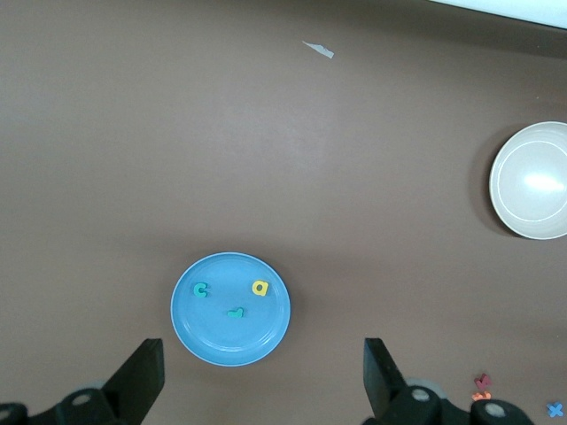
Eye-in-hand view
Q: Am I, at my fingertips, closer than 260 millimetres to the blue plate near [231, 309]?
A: No
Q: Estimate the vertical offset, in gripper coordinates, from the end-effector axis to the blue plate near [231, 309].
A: 135 millimetres down
